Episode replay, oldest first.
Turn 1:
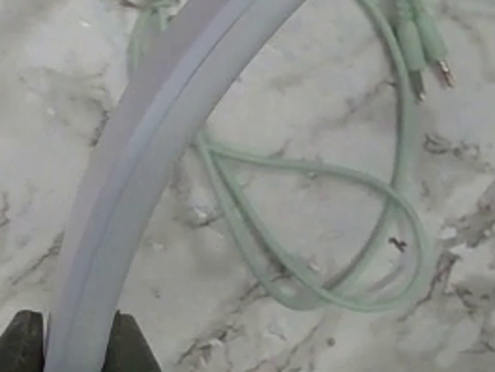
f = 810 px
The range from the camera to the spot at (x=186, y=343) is 34.7 centimeters.
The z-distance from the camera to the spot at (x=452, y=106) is 38.6 centimeters.
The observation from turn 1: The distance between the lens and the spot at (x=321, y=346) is 37.1 centimeters.
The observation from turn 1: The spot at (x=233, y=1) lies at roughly 10.4 centimeters from the camera.
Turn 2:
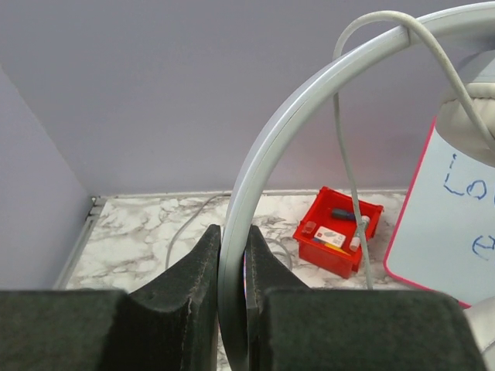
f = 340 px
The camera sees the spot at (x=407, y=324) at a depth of 3.2 centimeters.
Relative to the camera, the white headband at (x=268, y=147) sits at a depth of 10.6 centimeters.
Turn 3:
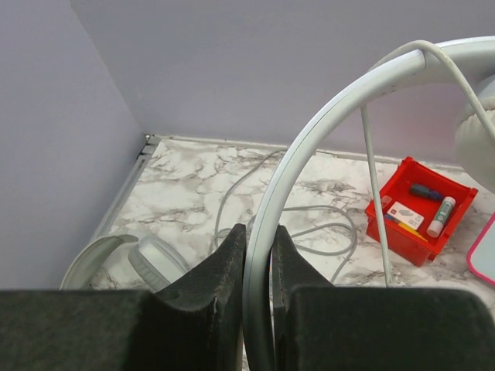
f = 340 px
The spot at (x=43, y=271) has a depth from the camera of 58.8 centimeters.
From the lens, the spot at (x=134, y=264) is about 49.2 centimeters away.
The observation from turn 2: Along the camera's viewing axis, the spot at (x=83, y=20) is 54.3 centimeters out.
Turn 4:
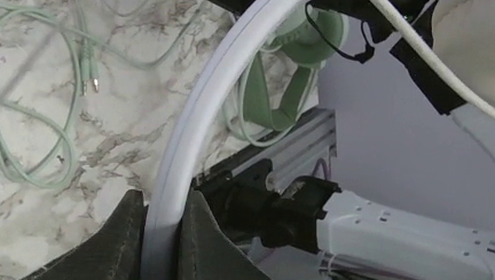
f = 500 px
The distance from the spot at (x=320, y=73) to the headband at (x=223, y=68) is 79.8 centimeters.
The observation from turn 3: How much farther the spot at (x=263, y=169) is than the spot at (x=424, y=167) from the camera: 10.3 centimeters.
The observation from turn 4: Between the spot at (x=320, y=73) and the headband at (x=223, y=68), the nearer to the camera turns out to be the headband at (x=223, y=68).
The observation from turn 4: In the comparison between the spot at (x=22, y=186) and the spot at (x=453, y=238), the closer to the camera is the spot at (x=22, y=186).
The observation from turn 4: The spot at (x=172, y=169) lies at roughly 11.4 centimeters from the camera.
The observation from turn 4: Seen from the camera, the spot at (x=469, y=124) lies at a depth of 41.7 centimeters.
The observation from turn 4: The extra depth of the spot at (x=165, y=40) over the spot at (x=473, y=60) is 40.5 centimeters.
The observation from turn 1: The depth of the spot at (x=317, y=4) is 35.8 centimeters.
